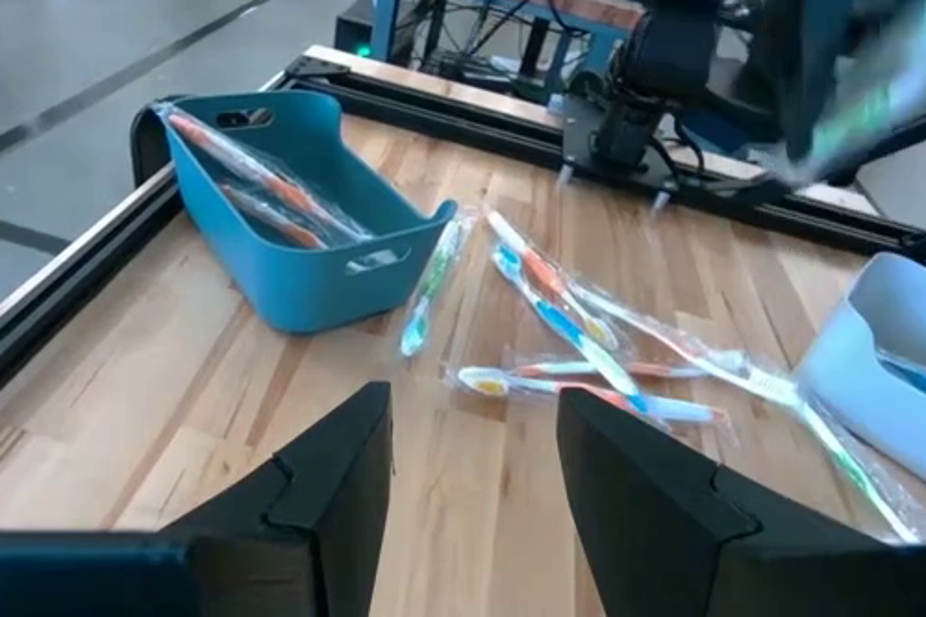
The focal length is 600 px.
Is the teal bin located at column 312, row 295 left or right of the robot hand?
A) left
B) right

A) left

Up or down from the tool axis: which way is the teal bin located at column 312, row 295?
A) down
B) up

A) down

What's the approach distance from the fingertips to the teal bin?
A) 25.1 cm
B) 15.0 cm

A) 25.1 cm

